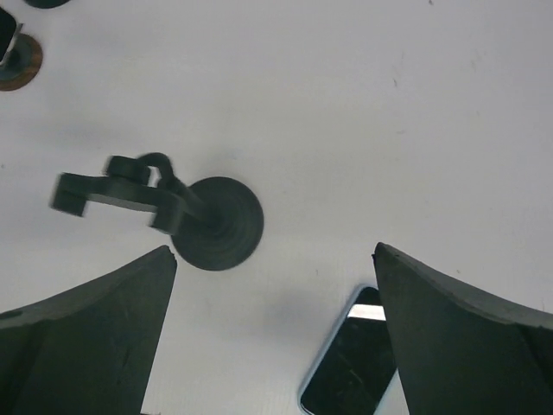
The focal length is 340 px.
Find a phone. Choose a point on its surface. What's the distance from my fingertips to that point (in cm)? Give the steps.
Where the fingertips would meet: at (274, 252), depth ≈ 14.9 cm
Phone: at (348, 379), depth ≈ 34.1 cm
Forward = object depth − fingertip depth = 34.1 − 14.9 = 19.2 cm
Right of the fingertips ≈ 7.4 cm
Down from the fingertips ≈ 15.3 cm
Straight-line distance = √(forward² + right² + down²) = √(19.2² + 7.4² + 15.3²) = 25.6 cm
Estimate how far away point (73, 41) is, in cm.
48.6
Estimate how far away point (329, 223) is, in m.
0.39
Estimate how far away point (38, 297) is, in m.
0.40
